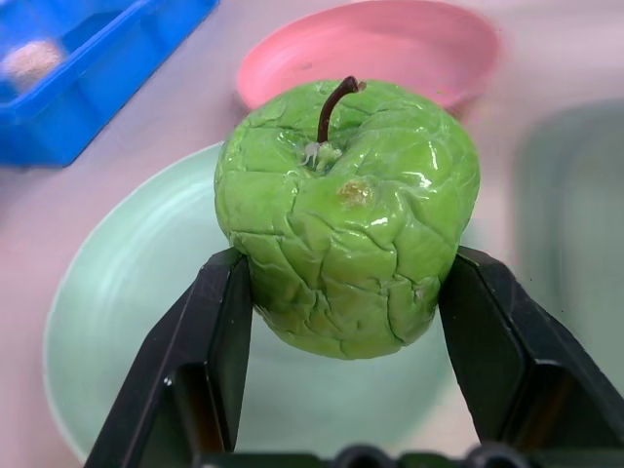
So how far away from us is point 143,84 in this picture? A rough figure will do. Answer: 38 cm
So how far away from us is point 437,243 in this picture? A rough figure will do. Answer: 8 cm
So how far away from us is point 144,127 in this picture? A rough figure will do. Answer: 33 cm
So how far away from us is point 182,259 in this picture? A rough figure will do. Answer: 21 cm
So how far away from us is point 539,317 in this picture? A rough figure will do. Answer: 7 cm
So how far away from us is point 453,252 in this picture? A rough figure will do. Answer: 8 cm
